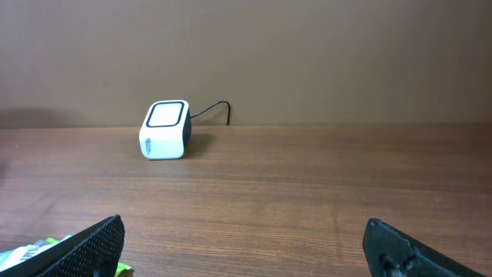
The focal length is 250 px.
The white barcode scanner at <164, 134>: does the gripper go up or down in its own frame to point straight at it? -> down
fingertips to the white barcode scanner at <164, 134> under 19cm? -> no
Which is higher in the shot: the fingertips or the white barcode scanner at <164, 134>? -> the white barcode scanner at <164, 134>
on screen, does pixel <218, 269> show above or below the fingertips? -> below
